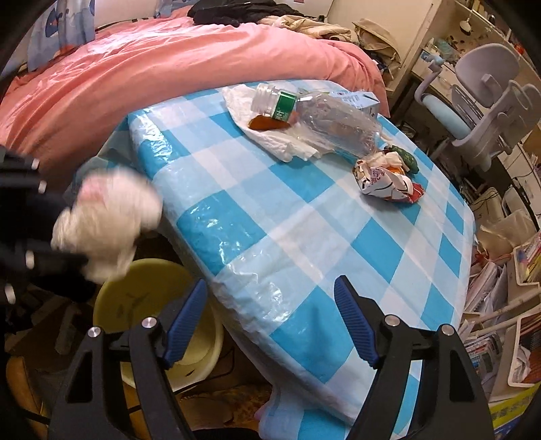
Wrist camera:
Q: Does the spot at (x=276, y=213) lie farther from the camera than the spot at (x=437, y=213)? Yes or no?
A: no
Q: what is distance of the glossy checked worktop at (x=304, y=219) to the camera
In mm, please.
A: Depth: 186 millimetres.
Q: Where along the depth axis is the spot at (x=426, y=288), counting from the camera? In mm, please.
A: Around 180 millimetres.
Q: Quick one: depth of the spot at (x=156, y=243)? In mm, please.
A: About 502 millimetres.
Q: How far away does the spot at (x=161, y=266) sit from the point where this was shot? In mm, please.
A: Roughly 293 millimetres.
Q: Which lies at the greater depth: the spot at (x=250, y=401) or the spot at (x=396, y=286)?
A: The spot at (x=250, y=401), it's more distant.
